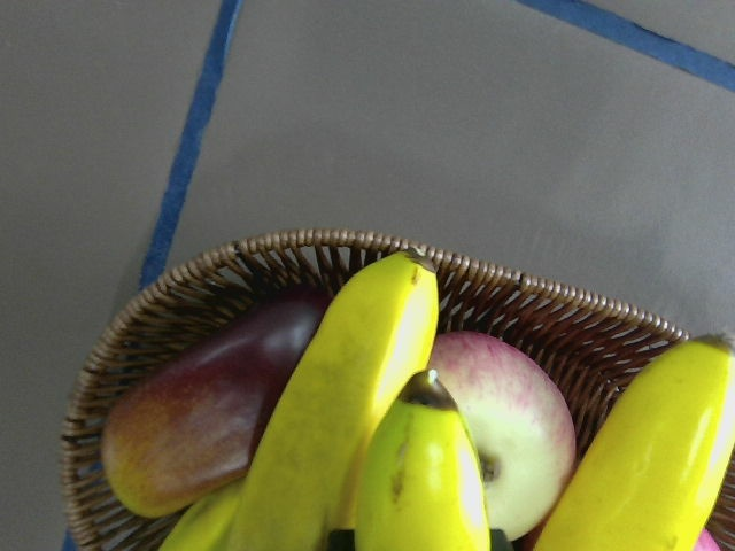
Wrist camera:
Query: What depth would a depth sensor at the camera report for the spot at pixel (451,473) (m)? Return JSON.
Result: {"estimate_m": 0.123}
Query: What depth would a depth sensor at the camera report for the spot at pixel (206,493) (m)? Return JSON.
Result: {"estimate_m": 0.201}
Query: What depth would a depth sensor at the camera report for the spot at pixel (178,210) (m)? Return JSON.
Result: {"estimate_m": 0.245}
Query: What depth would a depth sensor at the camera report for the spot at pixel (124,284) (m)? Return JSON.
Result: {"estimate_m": 0.253}
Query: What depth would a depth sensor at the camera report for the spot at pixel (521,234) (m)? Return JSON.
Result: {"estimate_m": 0.244}
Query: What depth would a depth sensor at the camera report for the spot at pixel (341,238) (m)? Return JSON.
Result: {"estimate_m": 0.198}
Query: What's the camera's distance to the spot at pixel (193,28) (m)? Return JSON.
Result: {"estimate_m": 0.228}
